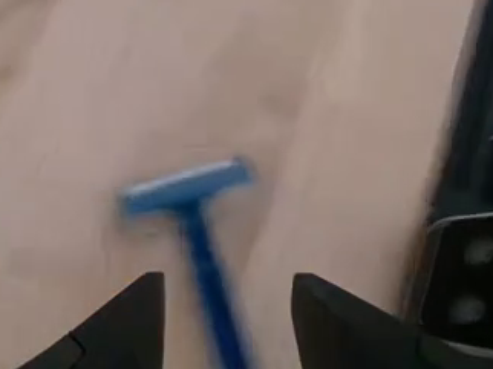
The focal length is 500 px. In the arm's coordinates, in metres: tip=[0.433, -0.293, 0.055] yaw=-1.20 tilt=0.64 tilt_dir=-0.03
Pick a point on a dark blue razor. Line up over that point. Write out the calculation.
Dark blue razor: at (204, 264)
Spot straight below the gripper: (176, 309)
Error right in the picture ≈ 0.009 m
Error up in the picture ≈ 0.015 m
Picture right, in the arm's axes = (cos(yaw), sin(yaw)) = (cos(-1.20), sin(-1.20)) = (0.362, -0.932)
Picture up, in the arm's axes = (-sin(yaw), cos(yaw)) = (0.932, 0.362)
Move = error right × picture right + error up × picture up = 0.009 × (0.362, -0.932) + 0.015 × (0.932, 0.362) = (0.017, -0.003) m
New position = tip + move = (0.433, -0.293) + (0.017, -0.003) = (0.450, -0.296) m
Length of the move = √(0.017² + (-0.003)²) = 0.017 m
Lined up before the move (within 0.02 m)? 0.017 < 0.02, so yes
